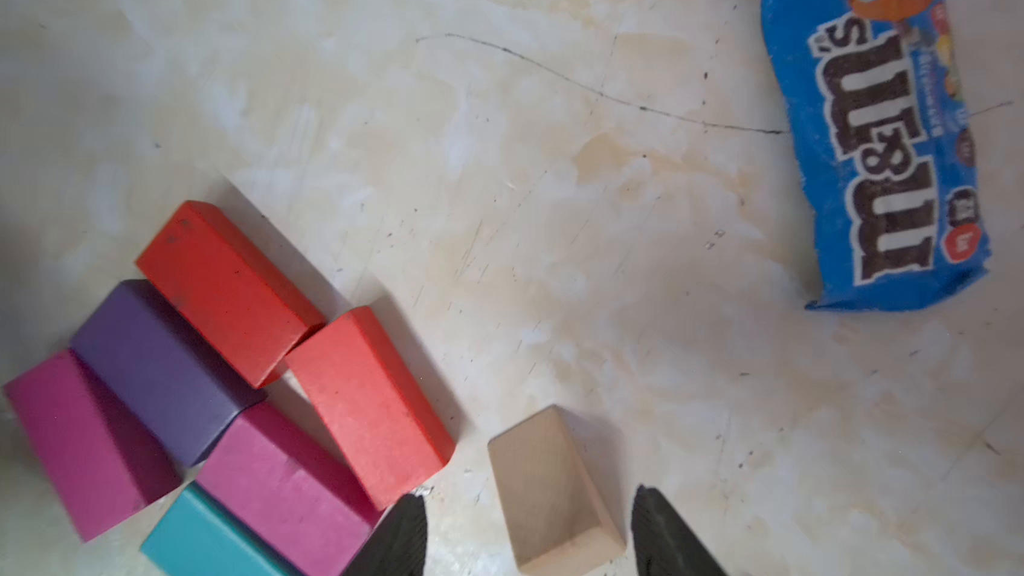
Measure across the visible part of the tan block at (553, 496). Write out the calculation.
True size: about 3.1 cm
Endpoints: (505, 520), (591, 479)
Apparent size = sqrt((591 - 505)^2 + (520 - 479)^2) = 95 px
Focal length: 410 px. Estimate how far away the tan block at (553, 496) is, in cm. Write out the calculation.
Depth = focal length * true size / apparent size = 410 * 3.1 / 95 = 13.4 cm
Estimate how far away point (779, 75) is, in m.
0.141
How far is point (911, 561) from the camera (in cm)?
15.0
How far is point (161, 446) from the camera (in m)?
0.156
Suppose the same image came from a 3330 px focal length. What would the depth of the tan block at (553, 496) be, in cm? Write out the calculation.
Depth = focal length * true size / apparent size = 3330 * 3.1 / 95 = 108.7 cm
